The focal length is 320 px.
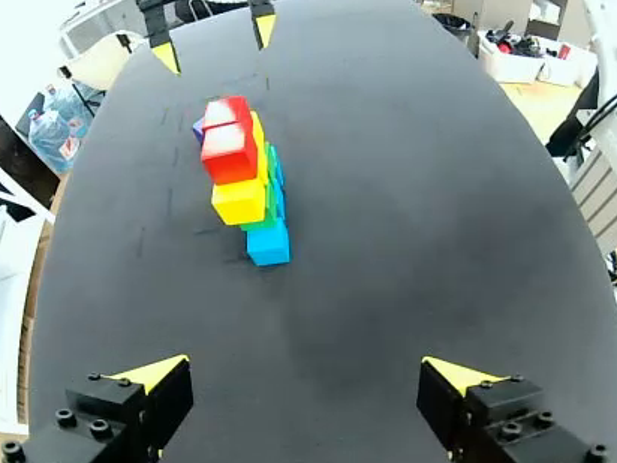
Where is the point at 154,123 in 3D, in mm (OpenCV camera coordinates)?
(-231, -166, 418)

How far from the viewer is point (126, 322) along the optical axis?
0.27m

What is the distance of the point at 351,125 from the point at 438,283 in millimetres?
208

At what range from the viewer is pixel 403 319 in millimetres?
239

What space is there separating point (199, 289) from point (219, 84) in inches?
13.00

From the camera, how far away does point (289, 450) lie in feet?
0.65

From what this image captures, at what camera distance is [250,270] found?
0.914 ft

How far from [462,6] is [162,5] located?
210.8cm

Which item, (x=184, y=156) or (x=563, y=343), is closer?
(x=563, y=343)

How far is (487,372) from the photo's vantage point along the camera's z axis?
0.673 ft

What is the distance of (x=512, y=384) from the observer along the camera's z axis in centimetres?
6.7

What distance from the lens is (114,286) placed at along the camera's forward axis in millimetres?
288

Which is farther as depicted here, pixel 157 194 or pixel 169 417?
pixel 157 194

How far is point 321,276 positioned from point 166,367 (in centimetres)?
19.1

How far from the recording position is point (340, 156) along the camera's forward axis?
0.33 metres

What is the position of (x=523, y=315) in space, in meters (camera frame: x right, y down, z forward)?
(0.189, 0.071, 0.222)

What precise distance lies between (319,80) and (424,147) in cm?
18.5

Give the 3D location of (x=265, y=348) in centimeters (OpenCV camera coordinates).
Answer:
(-3.5, 9.5, 24.2)

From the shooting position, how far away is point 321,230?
0.951 feet

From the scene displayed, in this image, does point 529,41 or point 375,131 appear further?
point 529,41

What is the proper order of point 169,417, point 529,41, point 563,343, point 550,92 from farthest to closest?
point 550,92 > point 529,41 > point 563,343 > point 169,417

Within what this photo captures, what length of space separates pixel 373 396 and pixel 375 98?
34.1cm

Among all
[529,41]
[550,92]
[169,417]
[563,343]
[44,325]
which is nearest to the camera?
[169,417]
